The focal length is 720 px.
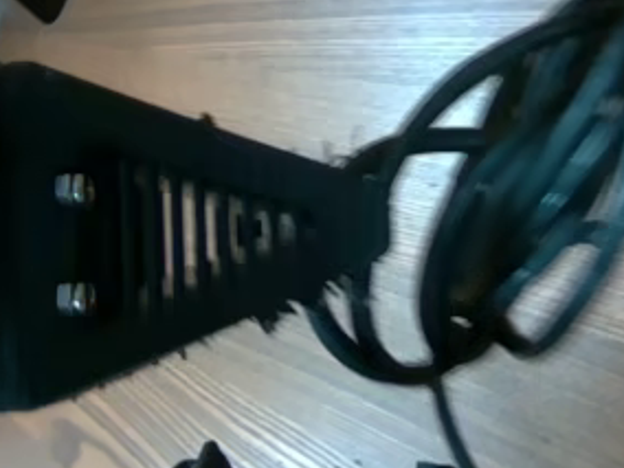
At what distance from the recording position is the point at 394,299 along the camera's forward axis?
0.407 metres

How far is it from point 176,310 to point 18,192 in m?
0.036

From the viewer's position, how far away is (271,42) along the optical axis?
495mm

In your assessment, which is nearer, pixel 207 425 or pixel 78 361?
pixel 78 361

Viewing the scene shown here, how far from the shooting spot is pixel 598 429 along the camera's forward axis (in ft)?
1.073

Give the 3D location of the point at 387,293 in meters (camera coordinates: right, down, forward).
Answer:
(0.044, 0.034, 0.410)

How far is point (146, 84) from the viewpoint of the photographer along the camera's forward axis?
590 mm

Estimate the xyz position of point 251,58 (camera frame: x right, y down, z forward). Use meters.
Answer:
(-0.042, -0.124, 0.505)

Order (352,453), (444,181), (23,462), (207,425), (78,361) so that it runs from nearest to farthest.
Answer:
(78,361) < (444,181) < (352,453) < (207,425) < (23,462)

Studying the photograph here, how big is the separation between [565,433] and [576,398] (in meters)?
0.018

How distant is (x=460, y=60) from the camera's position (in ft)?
1.289

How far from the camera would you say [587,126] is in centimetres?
14.5

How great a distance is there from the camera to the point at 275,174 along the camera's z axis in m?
0.143

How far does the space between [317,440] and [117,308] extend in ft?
1.065

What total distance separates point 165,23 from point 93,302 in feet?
1.595

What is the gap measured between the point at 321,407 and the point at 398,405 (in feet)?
0.187

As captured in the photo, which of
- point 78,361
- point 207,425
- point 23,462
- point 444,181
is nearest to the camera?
point 78,361

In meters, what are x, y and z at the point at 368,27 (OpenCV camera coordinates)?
(0.035, -0.127, 0.439)

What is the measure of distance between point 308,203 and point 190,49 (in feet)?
1.453

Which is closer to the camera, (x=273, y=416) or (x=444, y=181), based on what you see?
(x=444, y=181)

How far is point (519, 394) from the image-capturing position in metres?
0.353

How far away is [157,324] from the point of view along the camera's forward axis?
0.449 feet

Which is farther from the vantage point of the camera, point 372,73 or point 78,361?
point 372,73
